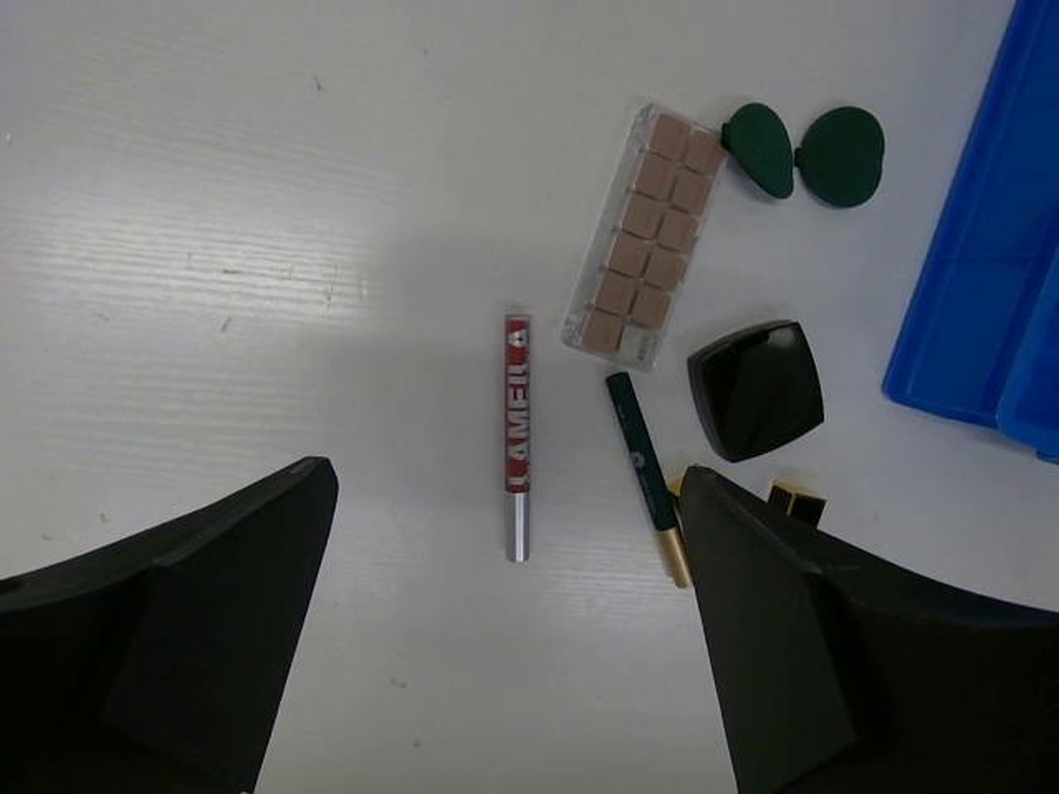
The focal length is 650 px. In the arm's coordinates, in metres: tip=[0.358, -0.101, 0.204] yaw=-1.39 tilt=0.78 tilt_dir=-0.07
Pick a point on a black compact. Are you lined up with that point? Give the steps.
Black compact: at (755, 381)
Spot straight below the gripper: (432, 386)
Error right in the picture ≈ 0.172 m
Error up in the picture ≈ 0.002 m
Picture right, in the arm's axes = (cos(yaw), sin(yaw)) = (cos(-1.39), sin(-1.39)) = (0.180, -0.984)
Picture up, in the arm's axes = (-sin(yaw), cos(yaw)) = (0.984, 0.180)
Move = error right * picture right + error up * picture up = 0.172 * (0.180, -0.984) + 0.002 * (0.984, 0.180) = (0.033, -0.169) m
New position = tip + move = (0.358, -0.101) + (0.033, -0.169) = (0.391, -0.270) m
Length of the move = sqrt(0.033^2 + (-0.169)^2) = 0.172 m
Lined up (within 0.02 m)? 0.172 >= 0.02, so no
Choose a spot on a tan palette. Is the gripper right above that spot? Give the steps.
Tan palette: at (664, 186)
Spot straight below the gripper: (432, 386)
Error right in the picture ≈ 0.117 m
Error up in the picture ≈ 0.103 m
Picture right, in the arm's axes = (cos(yaw), sin(yaw)) = (cos(-1.39), sin(-1.39)) = (0.180, -0.984)
Picture up, in the arm's axes = (-sin(yaw), cos(yaw)) = (0.984, 0.180)
Move = error right * picture right + error up * picture up = 0.117 * (0.180, -0.984) + 0.103 * (0.984, 0.180) = (0.122, -0.097) m
New position = tip + move = (0.358, -0.101) + (0.122, -0.097) = (0.480, -0.198) m
Length of the move = sqrt(0.122^2 + (-0.097)^2) = 0.156 m
Lined up (within 0.02 m)? 0.156 >= 0.02, so no
